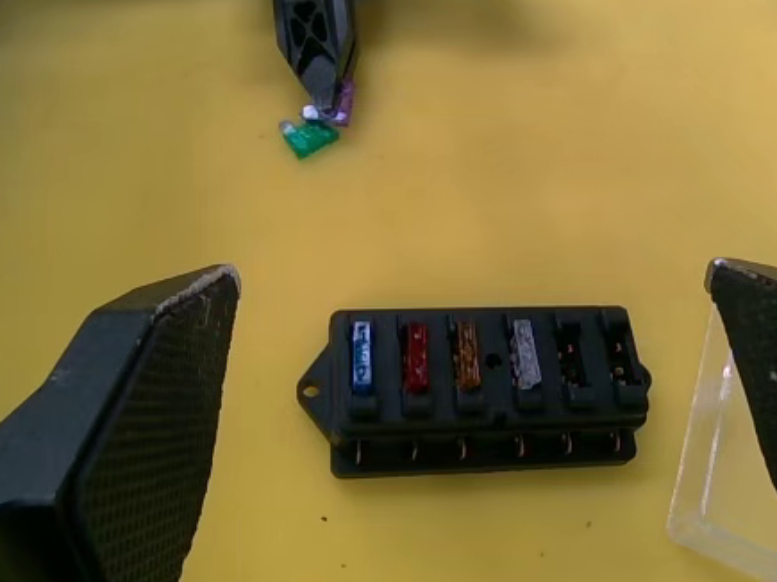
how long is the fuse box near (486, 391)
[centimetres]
9.9 centimetres
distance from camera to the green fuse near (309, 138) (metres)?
0.250 metres
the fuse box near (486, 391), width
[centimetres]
4.3 centimetres
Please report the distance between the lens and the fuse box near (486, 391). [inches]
7.5 inches
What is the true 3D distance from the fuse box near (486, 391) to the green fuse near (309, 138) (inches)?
4.4 inches
